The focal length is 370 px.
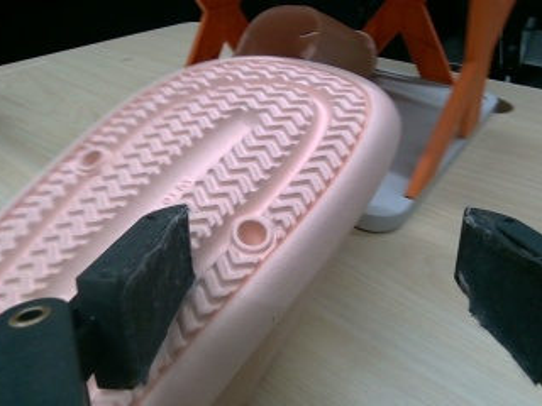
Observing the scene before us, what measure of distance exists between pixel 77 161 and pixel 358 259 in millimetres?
149

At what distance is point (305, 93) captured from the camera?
0.144 metres

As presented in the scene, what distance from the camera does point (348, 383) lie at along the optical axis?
5.98 inches

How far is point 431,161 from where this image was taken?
221 millimetres

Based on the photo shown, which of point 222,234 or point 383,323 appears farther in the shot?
point 383,323

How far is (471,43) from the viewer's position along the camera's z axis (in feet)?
0.668

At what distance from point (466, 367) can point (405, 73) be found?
383 millimetres

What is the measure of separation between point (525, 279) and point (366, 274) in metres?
0.131

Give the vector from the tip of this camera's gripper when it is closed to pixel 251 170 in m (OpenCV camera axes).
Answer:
(-0.021, -0.016, 0.000)

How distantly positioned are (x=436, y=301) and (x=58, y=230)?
0.171 metres

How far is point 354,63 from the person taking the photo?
0.365 metres

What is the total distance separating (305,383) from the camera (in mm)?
153

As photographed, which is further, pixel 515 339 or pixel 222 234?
pixel 222 234

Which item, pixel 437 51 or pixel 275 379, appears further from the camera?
pixel 437 51

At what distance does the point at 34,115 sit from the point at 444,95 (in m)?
0.412

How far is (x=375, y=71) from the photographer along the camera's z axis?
1.390ft

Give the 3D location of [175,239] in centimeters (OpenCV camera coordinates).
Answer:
(-2.1, 0.8, 8.4)

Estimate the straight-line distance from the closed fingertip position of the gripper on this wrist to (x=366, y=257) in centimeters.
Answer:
10.6

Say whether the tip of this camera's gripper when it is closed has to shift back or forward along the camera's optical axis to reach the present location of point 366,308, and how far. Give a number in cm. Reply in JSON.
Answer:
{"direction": "forward", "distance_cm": 6.9}

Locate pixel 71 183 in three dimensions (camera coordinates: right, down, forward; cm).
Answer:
(-8.2, -0.8, 15.6)

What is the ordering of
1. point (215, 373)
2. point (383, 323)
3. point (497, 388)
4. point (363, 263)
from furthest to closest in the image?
1. point (363, 263)
2. point (383, 323)
3. point (497, 388)
4. point (215, 373)

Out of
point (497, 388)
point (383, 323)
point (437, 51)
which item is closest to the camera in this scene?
point (497, 388)

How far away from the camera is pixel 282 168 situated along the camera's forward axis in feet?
0.397

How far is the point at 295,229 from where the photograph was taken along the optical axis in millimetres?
113

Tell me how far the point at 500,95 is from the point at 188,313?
1.428 feet

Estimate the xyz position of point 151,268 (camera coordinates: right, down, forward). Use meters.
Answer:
(-0.023, 0.013, 0.072)

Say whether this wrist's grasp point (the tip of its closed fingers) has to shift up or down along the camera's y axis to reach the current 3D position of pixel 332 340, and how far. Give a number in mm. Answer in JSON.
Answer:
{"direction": "down", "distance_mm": 57}
